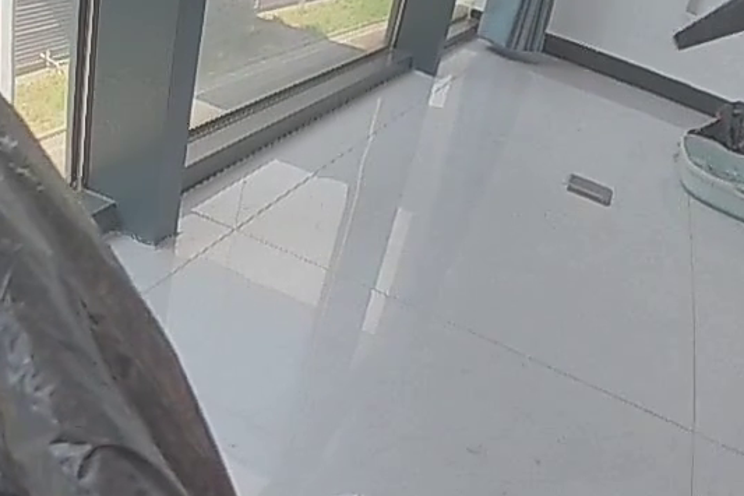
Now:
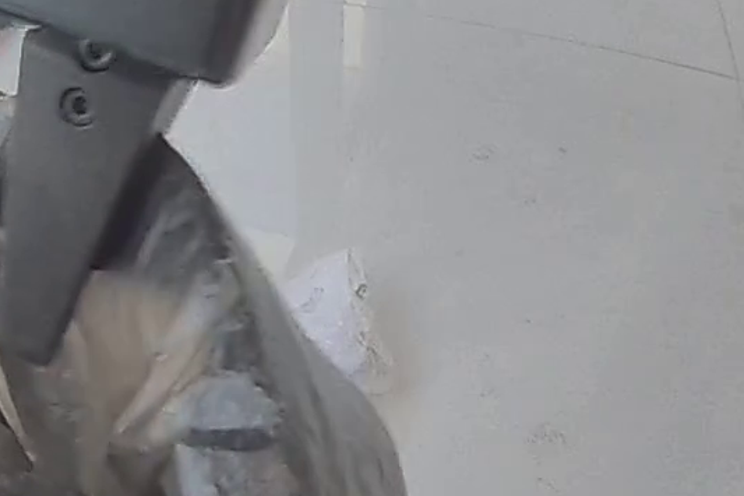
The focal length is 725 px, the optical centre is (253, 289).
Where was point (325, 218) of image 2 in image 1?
[340, 466]
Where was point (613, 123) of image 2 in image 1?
[582, 447]
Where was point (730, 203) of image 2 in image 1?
out of view
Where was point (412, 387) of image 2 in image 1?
out of view
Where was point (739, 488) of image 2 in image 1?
out of view
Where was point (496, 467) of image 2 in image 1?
out of view
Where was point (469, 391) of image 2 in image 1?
out of view
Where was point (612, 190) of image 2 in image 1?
out of view
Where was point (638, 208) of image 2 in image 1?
out of view
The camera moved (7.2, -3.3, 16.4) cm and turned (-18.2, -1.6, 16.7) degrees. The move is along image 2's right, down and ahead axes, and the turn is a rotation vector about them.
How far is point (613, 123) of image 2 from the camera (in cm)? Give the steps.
Same point in image 1: (582, 447)
Lens distortion: too large to triangulate
Estimated depth ~ 73.3 cm
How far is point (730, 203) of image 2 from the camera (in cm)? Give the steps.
Same point in image 1: out of view, so can't triangulate
Estimated depth ~ 65.0 cm
